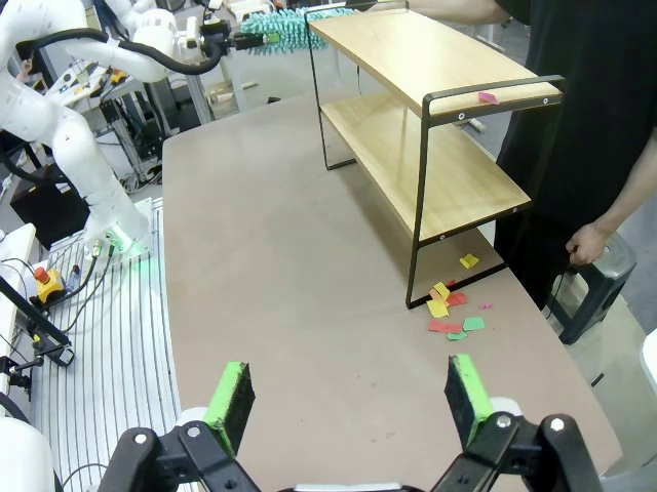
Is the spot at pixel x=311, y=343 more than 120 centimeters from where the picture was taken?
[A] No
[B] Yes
A
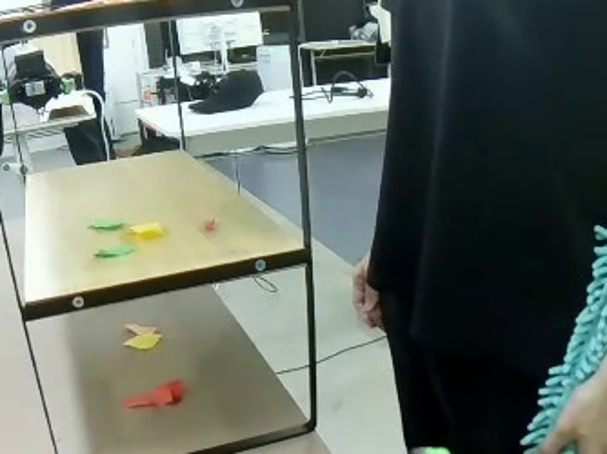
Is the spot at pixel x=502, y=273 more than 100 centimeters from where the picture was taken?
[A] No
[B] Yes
A
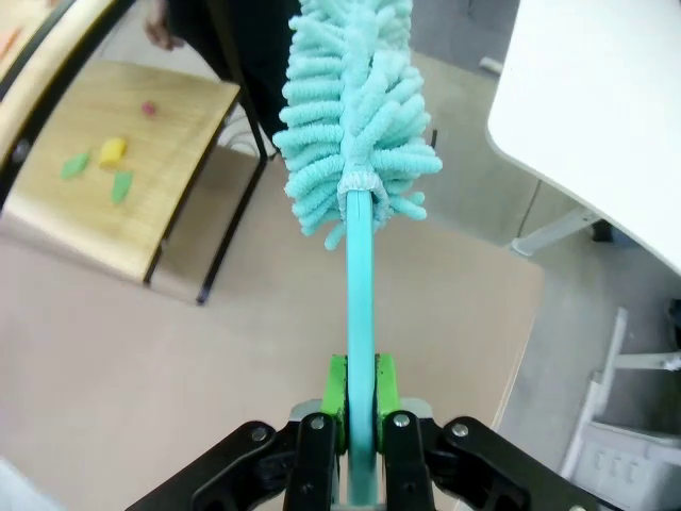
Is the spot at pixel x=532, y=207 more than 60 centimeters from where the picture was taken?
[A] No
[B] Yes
B
